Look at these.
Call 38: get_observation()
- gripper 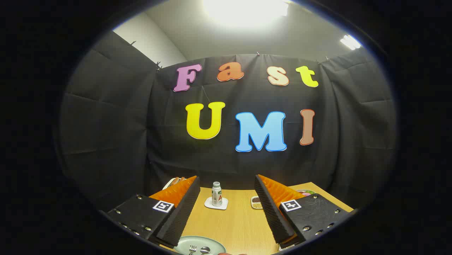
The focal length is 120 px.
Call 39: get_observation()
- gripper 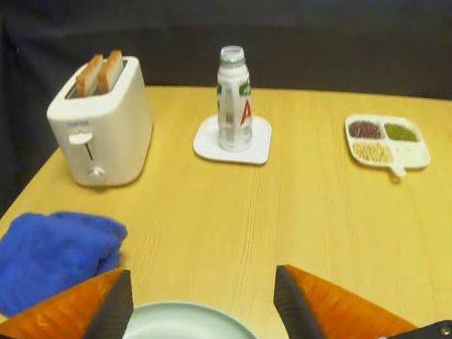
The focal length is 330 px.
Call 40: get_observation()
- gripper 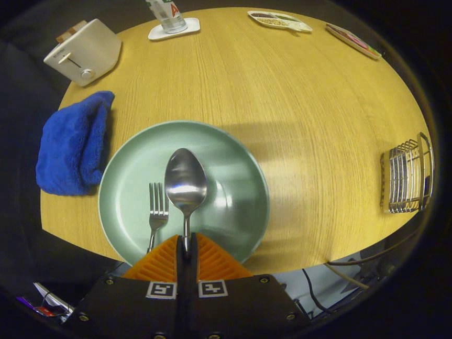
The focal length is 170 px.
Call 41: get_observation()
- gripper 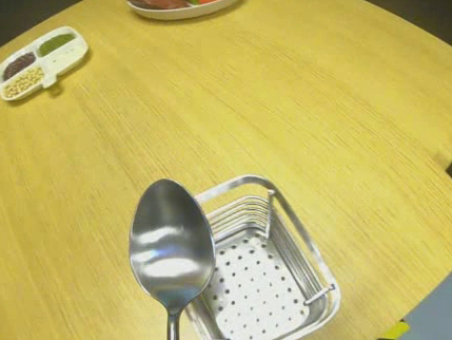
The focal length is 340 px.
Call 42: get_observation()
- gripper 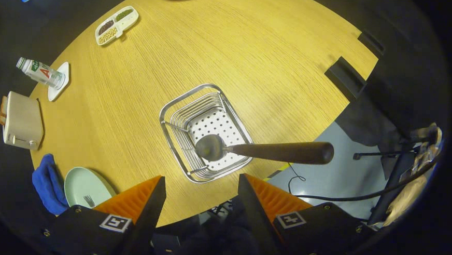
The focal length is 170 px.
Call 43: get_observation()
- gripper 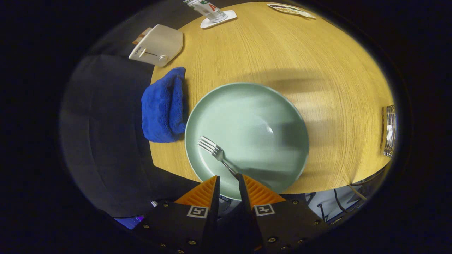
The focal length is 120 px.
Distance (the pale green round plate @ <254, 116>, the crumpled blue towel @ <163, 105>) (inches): 6.8
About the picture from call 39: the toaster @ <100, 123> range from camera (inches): 17.4
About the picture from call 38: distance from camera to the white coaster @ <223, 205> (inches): 22.3
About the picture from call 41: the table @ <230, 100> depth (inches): 15.0
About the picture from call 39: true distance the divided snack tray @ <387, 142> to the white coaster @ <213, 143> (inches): 13.5
